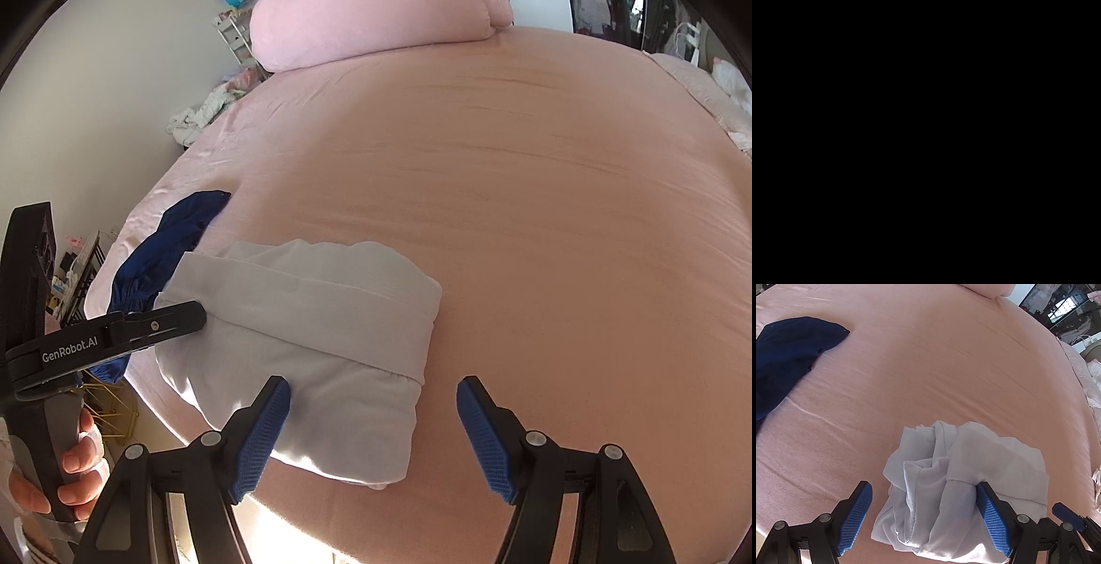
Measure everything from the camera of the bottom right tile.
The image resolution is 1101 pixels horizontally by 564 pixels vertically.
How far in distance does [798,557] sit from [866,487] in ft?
0.207

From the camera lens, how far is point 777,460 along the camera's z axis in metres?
0.122

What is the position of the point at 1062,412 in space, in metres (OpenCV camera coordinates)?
(0.380, -0.041, 0.376)

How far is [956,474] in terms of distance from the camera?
97mm

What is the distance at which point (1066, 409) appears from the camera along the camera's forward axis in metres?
0.401

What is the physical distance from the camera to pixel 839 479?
142mm

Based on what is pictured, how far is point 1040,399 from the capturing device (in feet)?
1.132

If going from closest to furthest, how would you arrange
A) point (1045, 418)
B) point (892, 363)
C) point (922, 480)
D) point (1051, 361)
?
point (922, 480), point (892, 363), point (1045, 418), point (1051, 361)

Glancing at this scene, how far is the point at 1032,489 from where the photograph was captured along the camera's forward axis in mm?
110

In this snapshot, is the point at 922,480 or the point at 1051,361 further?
the point at 1051,361

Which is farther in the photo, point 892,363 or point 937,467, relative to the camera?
point 892,363

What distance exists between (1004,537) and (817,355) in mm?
281

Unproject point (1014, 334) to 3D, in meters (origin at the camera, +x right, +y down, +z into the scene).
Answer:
(0.301, -0.319, 0.489)

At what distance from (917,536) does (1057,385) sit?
0.619m

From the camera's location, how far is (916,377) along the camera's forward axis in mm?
234

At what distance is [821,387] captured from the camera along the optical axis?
0.581ft

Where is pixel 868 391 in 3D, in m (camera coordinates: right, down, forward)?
(-0.072, -0.040, 0.196)

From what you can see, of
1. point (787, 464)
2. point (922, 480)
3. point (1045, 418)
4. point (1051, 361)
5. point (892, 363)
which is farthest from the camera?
point (1051, 361)

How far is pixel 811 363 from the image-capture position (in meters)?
0.187

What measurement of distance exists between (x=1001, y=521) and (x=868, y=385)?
0.647 ft

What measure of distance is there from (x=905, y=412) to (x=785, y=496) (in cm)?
16.5

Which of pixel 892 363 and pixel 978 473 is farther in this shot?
pixel 892 363

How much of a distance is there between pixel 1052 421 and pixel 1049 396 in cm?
9.2
